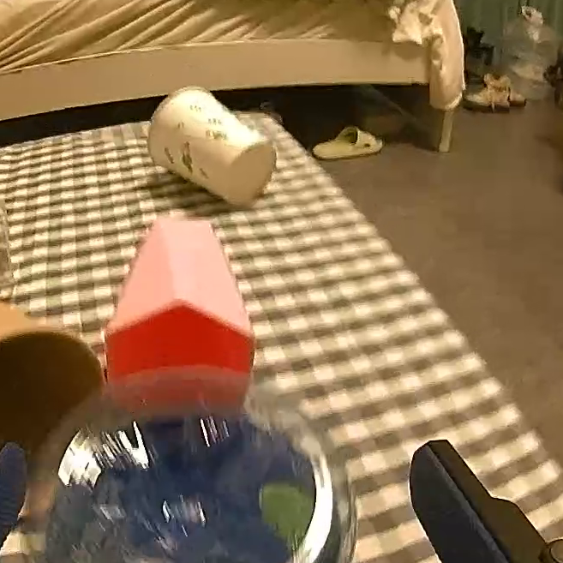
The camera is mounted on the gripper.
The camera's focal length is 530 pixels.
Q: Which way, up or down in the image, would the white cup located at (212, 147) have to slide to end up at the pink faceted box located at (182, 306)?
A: Down
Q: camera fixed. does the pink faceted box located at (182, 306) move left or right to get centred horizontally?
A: Right
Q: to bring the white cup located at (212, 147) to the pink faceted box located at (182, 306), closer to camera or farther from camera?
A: Closer
